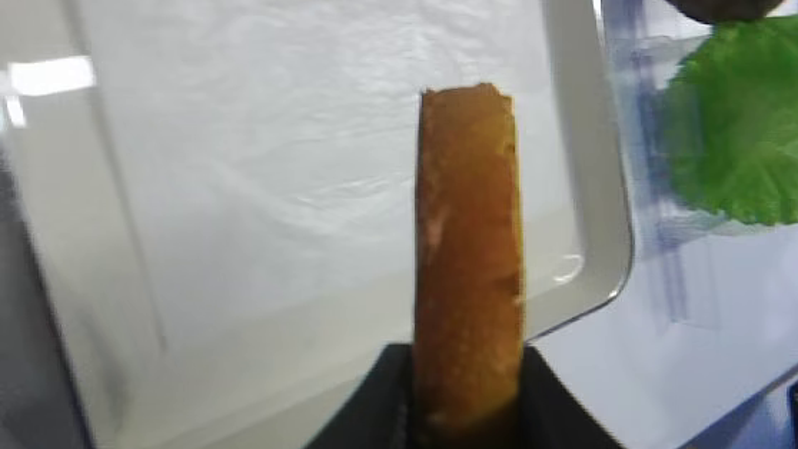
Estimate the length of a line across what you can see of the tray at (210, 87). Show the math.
True span ≈ 25.3 cm
Edge pixels: (28, 226), (618, 146)
Apparent span = √((618 - 28)² + (226 - 146)²) = 595 px
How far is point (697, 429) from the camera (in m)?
0.441
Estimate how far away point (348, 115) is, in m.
0.295
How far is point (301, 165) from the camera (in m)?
0.284
